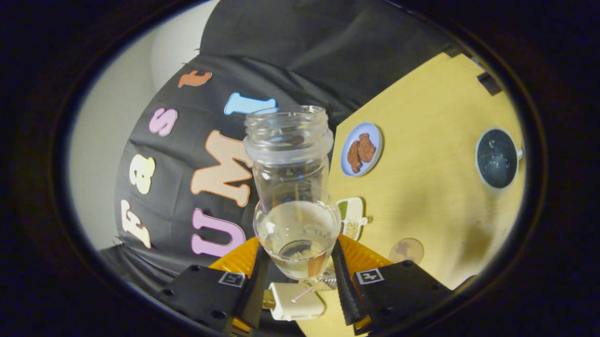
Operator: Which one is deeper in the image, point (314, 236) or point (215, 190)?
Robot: That would be point (215, 190).
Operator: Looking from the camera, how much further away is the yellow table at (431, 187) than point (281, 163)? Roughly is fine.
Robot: Depth difference is 15 cm.
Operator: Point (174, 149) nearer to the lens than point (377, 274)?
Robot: No
